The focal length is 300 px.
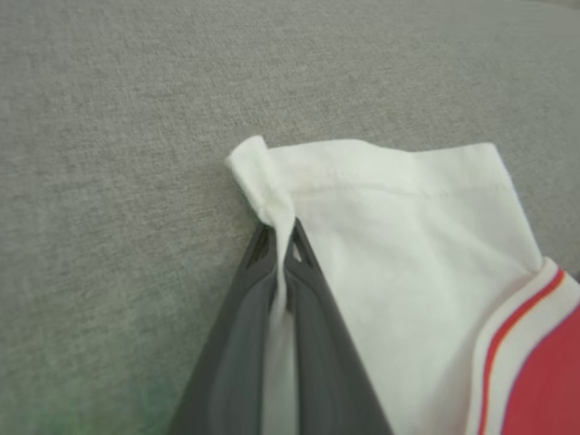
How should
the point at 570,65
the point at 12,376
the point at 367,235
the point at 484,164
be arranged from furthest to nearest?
the point at 570,65
the point at 484,164
the point at 367,235
the point at 12,376

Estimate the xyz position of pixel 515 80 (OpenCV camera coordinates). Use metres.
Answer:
(0.138, -0.084, 0.181)

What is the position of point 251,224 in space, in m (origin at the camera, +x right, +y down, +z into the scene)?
(-0.012, 0.002, 0.091)

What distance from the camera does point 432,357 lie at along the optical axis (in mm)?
98

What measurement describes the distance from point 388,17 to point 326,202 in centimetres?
13.2

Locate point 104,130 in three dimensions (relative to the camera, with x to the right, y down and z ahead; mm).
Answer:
(-56, -26, 84)

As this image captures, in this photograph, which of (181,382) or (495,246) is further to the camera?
(495,246)

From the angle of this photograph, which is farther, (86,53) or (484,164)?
(484,164)

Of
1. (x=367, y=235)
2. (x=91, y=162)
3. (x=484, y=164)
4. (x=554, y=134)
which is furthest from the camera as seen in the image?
(x=554, y=134)

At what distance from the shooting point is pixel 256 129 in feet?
0.334

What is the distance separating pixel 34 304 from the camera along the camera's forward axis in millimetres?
64

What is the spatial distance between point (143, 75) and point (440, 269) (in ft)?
0.411

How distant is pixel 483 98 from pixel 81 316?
0.650 feet

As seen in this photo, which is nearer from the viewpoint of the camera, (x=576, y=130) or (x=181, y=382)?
(x=181, y=382)

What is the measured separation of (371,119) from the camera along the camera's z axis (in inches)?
4.81

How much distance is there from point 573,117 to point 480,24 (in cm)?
8.7

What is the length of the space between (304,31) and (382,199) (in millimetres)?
88

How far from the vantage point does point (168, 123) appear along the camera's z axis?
0.091 m

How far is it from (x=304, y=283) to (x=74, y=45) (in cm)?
10.9

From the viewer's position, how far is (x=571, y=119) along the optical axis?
0.615 ft

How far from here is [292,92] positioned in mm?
114

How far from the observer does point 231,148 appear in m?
0.096

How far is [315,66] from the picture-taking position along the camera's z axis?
0.408ft
